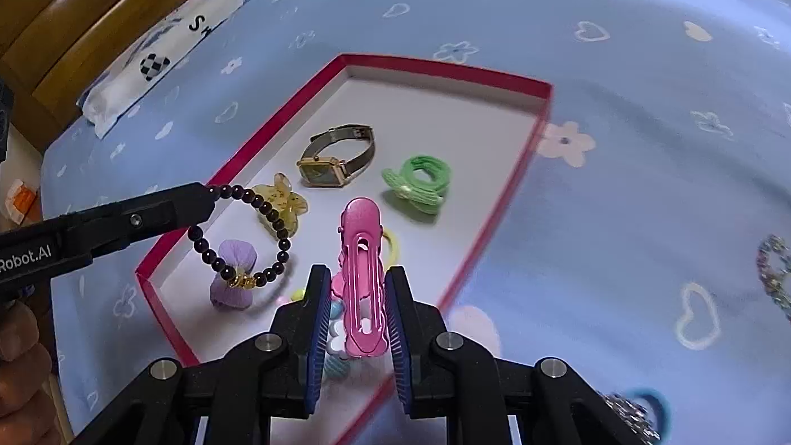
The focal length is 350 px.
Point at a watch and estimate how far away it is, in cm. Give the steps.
Pixel: (319, 172)
Opposite edges: (300, 172), (374, 141)
Apparent span = sqrt((374 - 300)^2 + (172 - 141)^2) = 80 px
Physical span ≈ 6.5 cm
Distance from the camera = focal length * physical span / apparent span = 350 * 6.5 / 80 = 28.4 cm
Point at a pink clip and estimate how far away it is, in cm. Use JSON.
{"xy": [361, 278], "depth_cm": 12.4}
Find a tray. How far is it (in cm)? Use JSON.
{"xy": [482, 121], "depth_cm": 24.7}
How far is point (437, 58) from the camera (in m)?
0.318
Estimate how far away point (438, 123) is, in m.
0.264
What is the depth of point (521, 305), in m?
0.159
